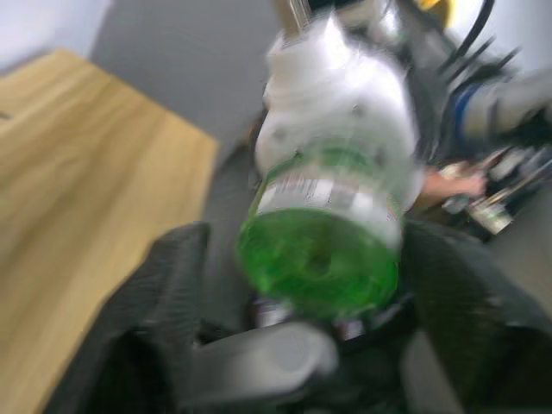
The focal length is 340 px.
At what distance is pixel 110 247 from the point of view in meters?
0.356

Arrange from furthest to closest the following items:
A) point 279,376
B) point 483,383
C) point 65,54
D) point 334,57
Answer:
point 65,54 > point 279,376 > point 334,57 > point 483,383

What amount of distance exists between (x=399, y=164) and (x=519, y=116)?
0.218 m

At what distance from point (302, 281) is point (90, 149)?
42.6 cm

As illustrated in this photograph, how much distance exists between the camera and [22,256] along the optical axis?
11.69 inches

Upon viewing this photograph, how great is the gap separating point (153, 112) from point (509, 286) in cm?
59.4

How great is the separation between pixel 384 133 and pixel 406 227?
27 mm

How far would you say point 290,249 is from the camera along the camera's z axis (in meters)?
0.083

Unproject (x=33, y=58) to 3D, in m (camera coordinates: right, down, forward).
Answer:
(-0.345, -0.211, 0.492)

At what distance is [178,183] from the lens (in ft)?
1.622

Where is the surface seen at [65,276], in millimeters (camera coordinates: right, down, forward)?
(-187, 66, 309)

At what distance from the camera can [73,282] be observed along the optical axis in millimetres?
309

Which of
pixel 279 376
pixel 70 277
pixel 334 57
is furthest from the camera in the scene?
pixel 279 376

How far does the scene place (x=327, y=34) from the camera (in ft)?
0.303

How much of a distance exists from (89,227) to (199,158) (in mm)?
245

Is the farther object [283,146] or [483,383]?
[283,146]

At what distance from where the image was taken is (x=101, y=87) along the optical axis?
1.748 ft

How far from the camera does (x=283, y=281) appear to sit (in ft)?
0.294

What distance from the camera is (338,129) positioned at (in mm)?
96

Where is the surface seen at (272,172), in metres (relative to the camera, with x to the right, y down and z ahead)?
(0.000, -0.008, 0.093)

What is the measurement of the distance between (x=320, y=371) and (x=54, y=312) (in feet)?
0.895

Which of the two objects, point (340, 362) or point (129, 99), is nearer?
point (340, 362)

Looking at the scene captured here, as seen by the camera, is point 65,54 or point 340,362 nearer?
point 340,362
